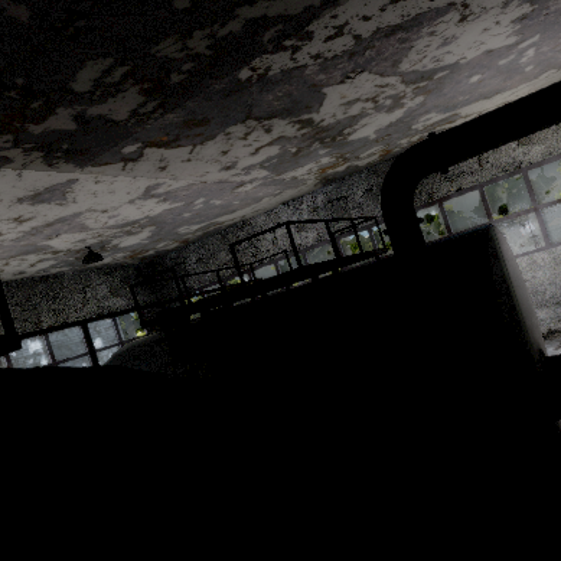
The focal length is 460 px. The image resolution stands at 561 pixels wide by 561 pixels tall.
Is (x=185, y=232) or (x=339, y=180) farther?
(x=185, y=232)

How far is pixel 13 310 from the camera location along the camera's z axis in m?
16.7

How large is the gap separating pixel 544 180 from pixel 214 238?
3921 cm

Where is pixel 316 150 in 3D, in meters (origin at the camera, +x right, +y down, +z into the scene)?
(0.94, -3.30, 11.57)

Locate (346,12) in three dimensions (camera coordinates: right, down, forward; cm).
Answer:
(86, -348, 580)

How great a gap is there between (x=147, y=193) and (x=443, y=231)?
41104 mm

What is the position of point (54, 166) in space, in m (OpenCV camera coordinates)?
(-3.74, -1.94, 8.38)

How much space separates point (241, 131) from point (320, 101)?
64.5 inches

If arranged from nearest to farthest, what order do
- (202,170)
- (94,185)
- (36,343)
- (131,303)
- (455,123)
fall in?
(94,185) → (202,170) → (455,123) → (131,303) → (36,343)

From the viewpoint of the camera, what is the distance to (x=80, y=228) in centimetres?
1277

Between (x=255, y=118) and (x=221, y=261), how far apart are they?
11010mm

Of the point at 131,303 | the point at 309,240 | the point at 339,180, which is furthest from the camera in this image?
the point at 131,303

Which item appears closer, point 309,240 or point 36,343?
point 309,240

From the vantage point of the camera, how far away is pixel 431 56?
777 cm

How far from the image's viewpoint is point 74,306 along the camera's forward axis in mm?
18267

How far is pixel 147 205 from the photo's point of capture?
40.5 ft

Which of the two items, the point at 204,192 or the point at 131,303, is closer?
the point at 204,192

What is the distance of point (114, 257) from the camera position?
18087mm

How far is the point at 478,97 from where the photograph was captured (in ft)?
35.3

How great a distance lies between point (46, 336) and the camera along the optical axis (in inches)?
680

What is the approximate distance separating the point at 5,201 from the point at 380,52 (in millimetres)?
7324

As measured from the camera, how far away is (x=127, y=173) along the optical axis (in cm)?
966

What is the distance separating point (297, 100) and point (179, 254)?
13.2 m
